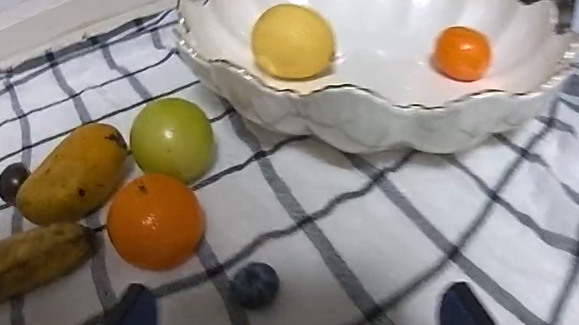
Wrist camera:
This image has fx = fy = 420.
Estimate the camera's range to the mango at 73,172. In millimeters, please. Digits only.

207

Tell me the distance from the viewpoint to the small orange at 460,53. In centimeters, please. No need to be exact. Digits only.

28

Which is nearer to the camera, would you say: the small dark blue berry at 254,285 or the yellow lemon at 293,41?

small dark blue berry

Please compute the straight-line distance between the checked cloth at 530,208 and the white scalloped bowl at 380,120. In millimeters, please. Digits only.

106

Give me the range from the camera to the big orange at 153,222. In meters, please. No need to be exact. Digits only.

0.18

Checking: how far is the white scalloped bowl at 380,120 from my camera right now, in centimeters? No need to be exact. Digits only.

19

